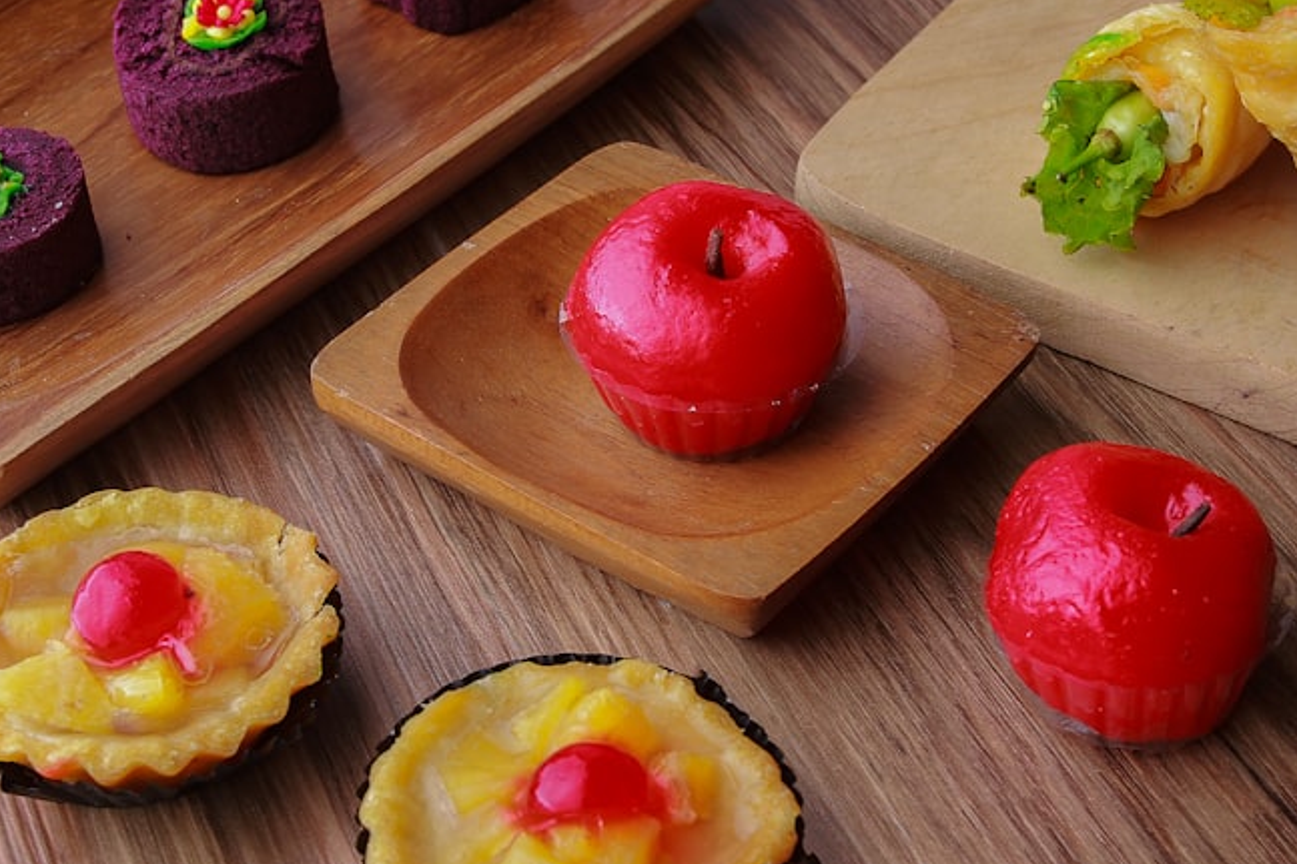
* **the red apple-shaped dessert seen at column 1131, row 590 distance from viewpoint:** 54.2cm.
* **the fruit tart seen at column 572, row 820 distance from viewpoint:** 51.9cm.
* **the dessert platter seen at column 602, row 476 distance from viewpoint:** 60.8cm.
